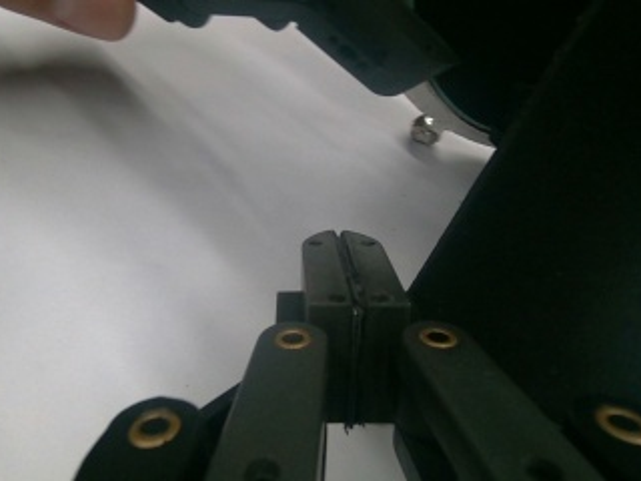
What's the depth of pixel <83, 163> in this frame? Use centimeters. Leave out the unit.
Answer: 15.3
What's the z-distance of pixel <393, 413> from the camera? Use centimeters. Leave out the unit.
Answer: 7.8
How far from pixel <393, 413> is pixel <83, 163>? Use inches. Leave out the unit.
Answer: 5.4
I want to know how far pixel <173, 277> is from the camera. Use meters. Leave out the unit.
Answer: 0.131
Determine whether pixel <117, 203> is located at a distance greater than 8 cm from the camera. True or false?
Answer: True
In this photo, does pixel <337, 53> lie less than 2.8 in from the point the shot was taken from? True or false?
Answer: False
